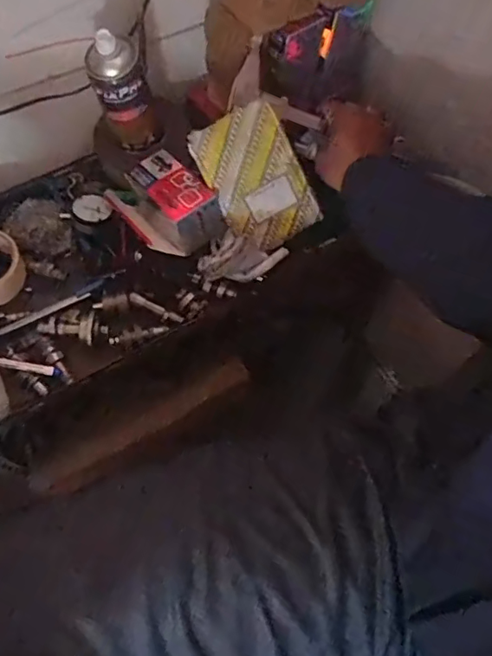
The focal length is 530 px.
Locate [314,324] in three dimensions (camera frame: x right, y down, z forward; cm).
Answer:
(9.9, -0.6, 83.1)

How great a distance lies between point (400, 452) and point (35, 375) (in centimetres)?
52.5

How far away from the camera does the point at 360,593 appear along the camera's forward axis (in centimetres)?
41.6

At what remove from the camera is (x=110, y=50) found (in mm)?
572

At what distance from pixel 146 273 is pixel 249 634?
443 mm

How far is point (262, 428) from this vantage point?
829 mm

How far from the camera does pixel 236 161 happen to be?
0.620m

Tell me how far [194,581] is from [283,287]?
504 millimetres

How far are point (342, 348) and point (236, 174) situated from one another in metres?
0.341

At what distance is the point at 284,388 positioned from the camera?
2.748 ft

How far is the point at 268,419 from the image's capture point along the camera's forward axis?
2.722 feet

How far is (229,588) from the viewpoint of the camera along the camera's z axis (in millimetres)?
388

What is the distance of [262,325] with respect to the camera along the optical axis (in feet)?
2.708

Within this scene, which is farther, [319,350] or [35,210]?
[319,350]

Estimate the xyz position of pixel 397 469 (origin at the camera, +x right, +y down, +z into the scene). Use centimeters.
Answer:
(12.6, 12.2, 47.8)

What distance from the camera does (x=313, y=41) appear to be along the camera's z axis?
680 millimetres

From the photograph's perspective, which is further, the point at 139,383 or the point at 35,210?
the point at 139,383

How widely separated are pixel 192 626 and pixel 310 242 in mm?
543

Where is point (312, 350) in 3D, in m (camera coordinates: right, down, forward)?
(0.096, 0.034, 0.837)

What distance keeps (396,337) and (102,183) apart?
19.54 inches
